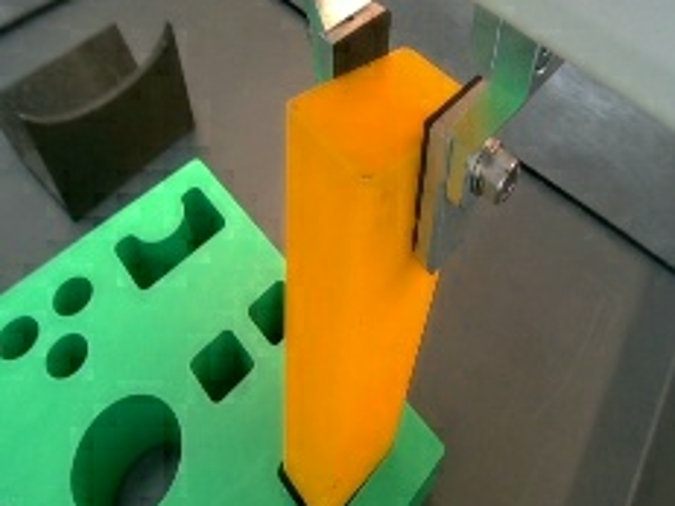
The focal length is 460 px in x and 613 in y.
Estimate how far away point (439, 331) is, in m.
0.328
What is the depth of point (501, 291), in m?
0.347
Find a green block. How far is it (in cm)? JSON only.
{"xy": [162, 326], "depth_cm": 26.0}
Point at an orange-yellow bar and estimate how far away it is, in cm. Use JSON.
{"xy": [360, 299], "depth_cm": 13.6}
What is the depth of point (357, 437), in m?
0.190
